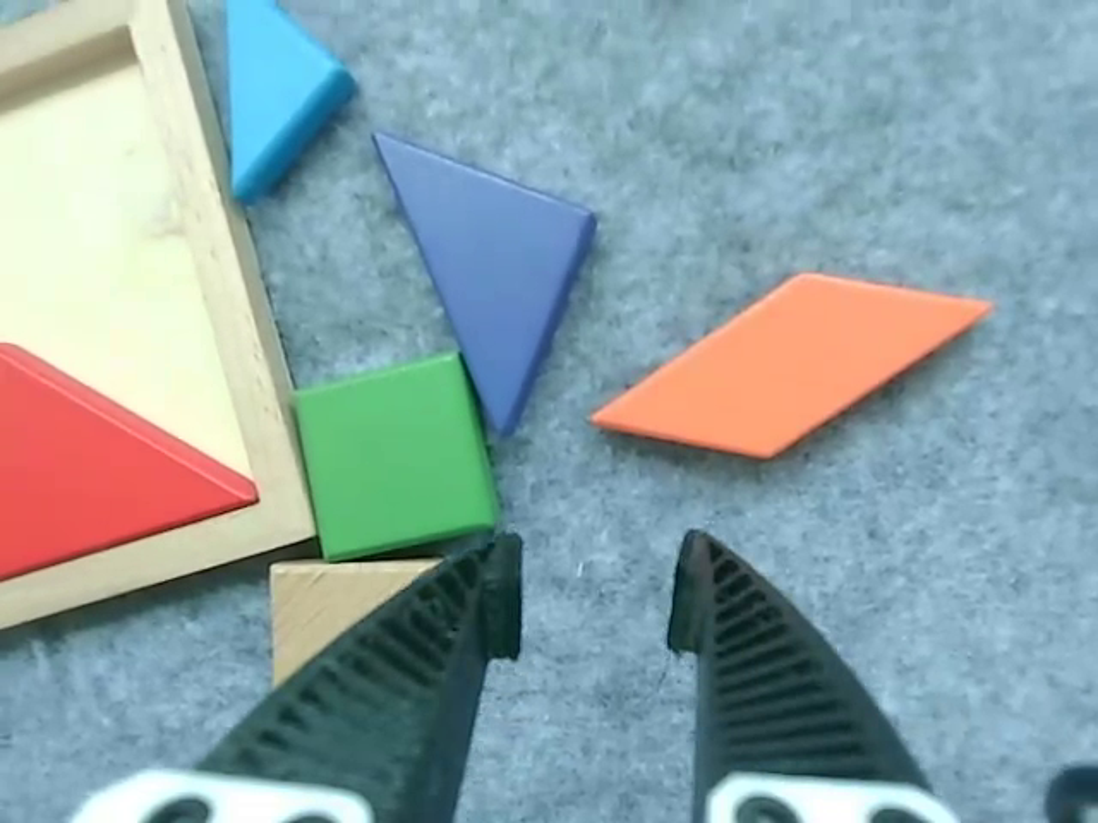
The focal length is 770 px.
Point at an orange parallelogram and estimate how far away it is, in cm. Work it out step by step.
Position in the image: (791, 362)
Edges: (752, 304), (829, 420)
Span in pixels = √((829 - 752)² + (420 - 304)²) = 139 px
True span ≈ 2.7 cm
Depth = focal length · true span / span in pixels = 770 · 2.7 / 139 = 15.0 cm
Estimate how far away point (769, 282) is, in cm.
15.8
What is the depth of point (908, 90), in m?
0.155
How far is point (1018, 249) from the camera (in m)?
0.153
